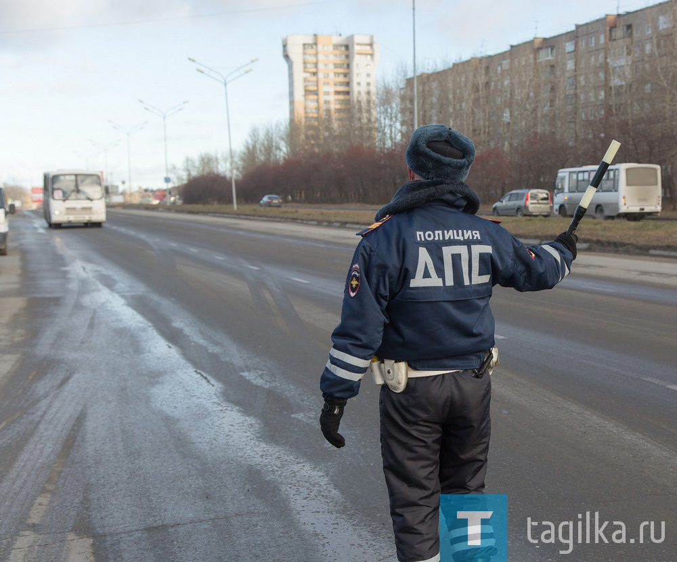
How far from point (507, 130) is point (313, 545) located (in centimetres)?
6557

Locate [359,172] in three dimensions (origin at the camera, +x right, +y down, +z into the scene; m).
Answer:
(2.00, -10.18, 65.19)

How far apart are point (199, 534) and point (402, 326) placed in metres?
1.66

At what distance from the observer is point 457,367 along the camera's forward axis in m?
2.54

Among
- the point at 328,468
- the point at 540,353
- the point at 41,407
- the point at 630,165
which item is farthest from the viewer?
the point at 630,165

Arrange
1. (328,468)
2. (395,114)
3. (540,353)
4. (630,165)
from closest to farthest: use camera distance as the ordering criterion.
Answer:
(328,468) < (540,353) < (630,165) < (395,114)

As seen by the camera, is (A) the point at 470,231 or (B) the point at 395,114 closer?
(A) the point at 470,231

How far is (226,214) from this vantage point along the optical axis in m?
49.4

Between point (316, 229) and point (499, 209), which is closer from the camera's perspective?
point (316, 229)

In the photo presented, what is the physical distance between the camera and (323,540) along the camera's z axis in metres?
3.29

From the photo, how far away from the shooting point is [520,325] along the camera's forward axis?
877 centimetres

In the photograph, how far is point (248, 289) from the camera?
12.6 m

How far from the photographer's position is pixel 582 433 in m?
4.68

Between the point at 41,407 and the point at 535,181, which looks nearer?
the point at 41,407

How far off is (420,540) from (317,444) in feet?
7.37

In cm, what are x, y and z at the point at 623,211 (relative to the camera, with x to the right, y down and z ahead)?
(1217, -297, 2975)

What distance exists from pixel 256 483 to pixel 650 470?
2.26 m

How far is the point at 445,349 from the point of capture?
2.51 metres

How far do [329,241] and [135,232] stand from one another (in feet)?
36.4

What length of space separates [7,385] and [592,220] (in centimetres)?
2491

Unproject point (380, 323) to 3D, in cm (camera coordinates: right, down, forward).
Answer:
(15, 15, 246)

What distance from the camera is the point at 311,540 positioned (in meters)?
3.30

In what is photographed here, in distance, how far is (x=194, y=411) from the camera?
550cm
